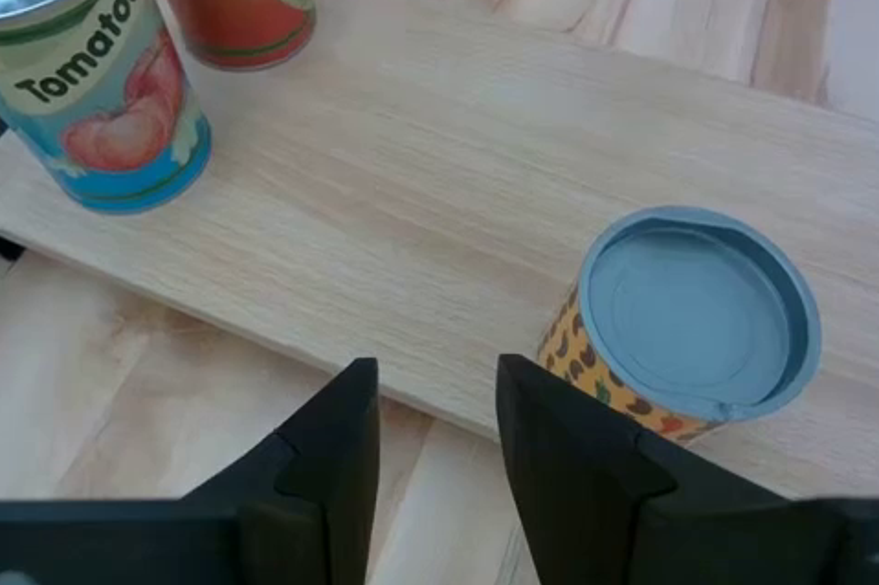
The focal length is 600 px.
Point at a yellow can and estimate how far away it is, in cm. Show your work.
Pixel: (690, 327)
Edge pixels: (584, 266), (804, 384)
Size in the image = √((804 - 584)² + (384 - 266)²) = 250 px
Actual size ≈ 6.3 cm
Depth = focal length × actual size / size in the image = 600 × 6.3 / 250 = 15.1 cm
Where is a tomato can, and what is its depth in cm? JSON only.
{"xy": [65, 79], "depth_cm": 18.2}
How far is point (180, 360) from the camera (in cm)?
26.5
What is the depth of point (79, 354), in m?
0.27
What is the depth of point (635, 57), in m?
0.28
